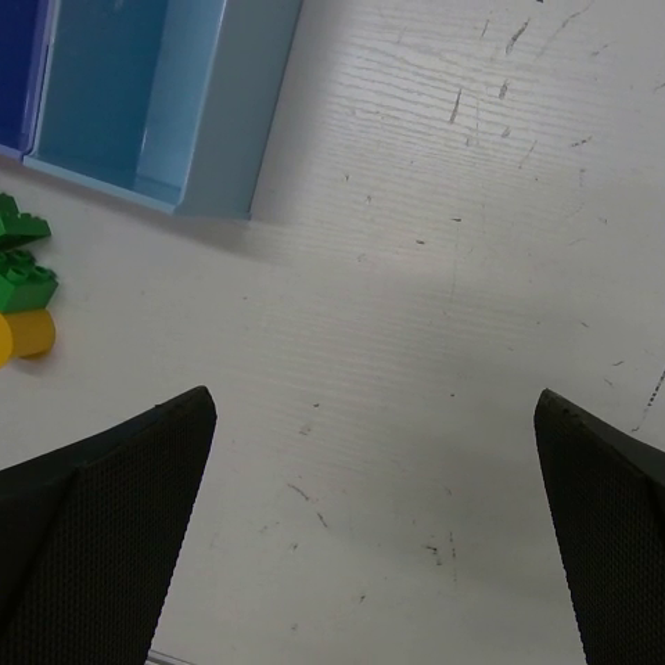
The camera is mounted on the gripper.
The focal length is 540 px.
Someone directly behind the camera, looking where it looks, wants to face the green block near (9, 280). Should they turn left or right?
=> Left.
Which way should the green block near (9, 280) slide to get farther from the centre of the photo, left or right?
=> Left.
